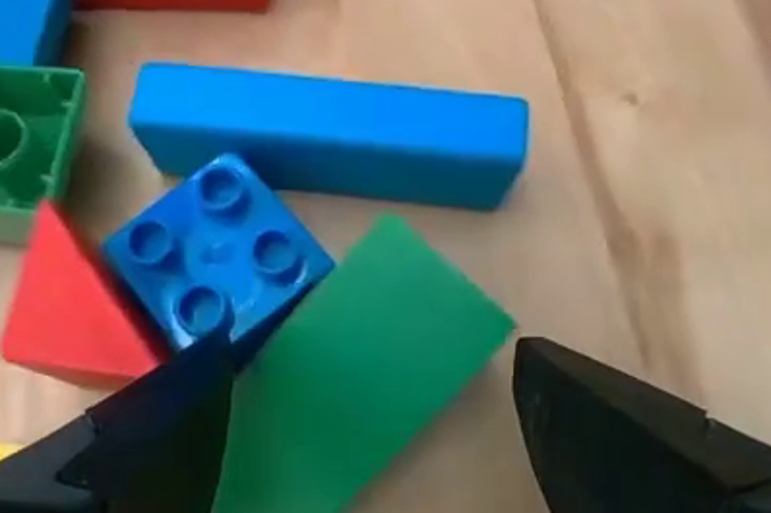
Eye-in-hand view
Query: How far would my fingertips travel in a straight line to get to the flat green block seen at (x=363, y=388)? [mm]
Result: About 3 mm straight-line.
